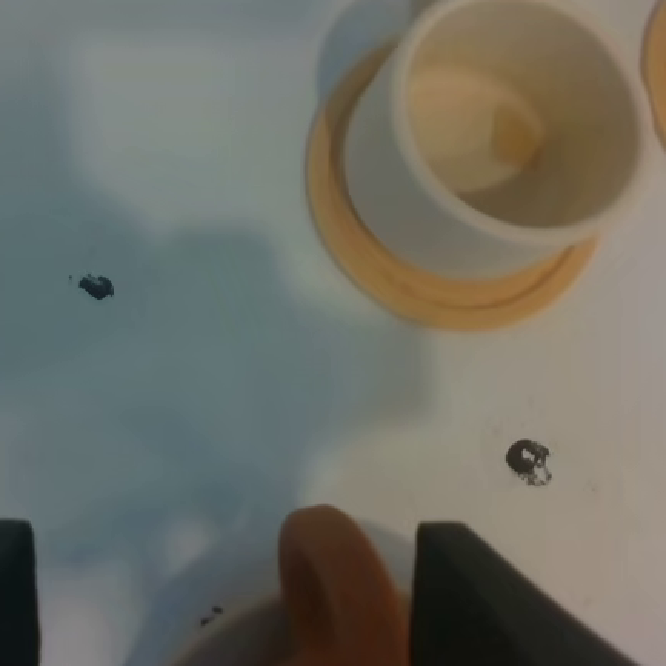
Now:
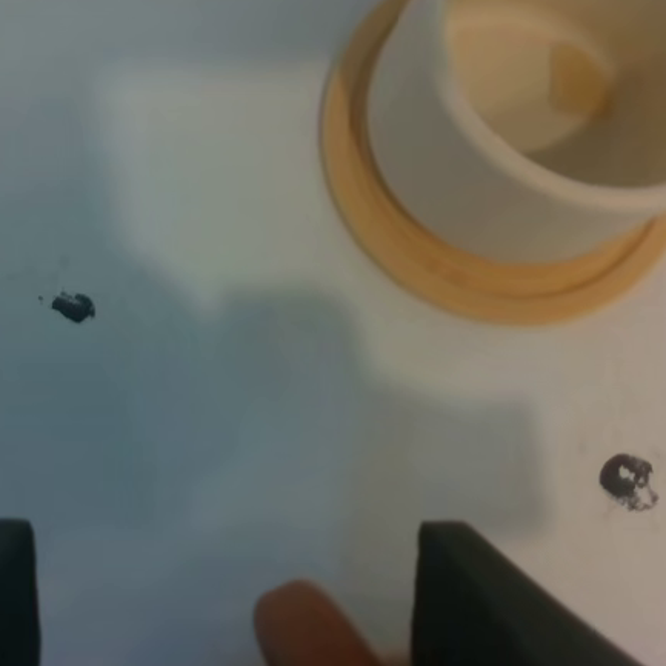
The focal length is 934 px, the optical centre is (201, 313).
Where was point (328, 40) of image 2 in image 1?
[317, 87]
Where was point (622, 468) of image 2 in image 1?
[524, 451]
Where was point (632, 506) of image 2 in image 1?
[531, 481]
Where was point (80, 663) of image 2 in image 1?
[83, 572]
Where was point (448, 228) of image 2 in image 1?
[401, 247]
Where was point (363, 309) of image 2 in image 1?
[329, 308]
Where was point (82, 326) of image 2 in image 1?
[102, 304]
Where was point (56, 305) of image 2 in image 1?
[82, 284]
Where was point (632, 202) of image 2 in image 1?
[541, 238]
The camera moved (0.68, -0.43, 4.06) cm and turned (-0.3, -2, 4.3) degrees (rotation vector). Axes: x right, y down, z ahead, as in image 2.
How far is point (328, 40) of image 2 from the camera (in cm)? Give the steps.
Match in image 1: (317, 87)
Lens distortion: small
With the camera's turn undone = (317, 87) rotated by (0.3, 2, -4.3) degrees = (333, 71)
Shift in y = 71 - 40 = 31 px
Pixels from centre = 71 - 313 = -242 px
Depth = (focal length * move down - pixels from centre * move ahead) / shift = (934 * (-0.43) - (-242) * 4.06) / 31 = (-401.62 - (-982.52)) / 31 = 580.9 / 31 = 18.7 cm
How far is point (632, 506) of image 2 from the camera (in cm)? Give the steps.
Match in image 1: (531, 481)
Lens distortion: small
With the camera's turn undone = (531, 481) rotated by (0.3, 2, -4.3) degrees = (580, 451)
Shift in y = 451 - 506 = -55 px
Pixels from centre = 451 - 313 = 138 px
Depth = (focal length * move down - pixels from centre * move ahead) / shift = (934 * (-0.43) - 138 * 4.06) / (-55) = (-401.62 - 560.28) / (-55) = -961.9 / (-55) = 17.5 cm
